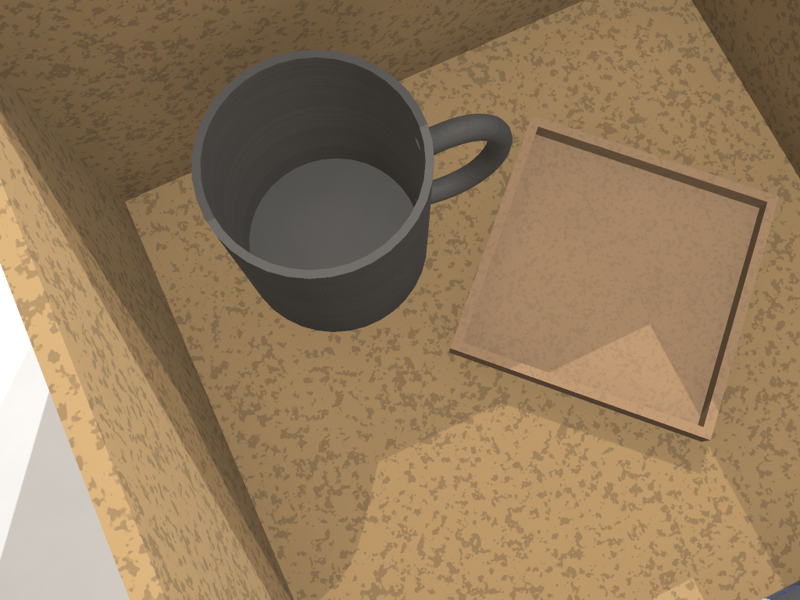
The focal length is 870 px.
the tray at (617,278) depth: 386 millimeters
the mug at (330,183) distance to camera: 395 millimeters
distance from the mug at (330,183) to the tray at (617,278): 136 millimeters
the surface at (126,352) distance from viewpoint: 272 millimeters
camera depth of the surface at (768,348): 382 millimeters
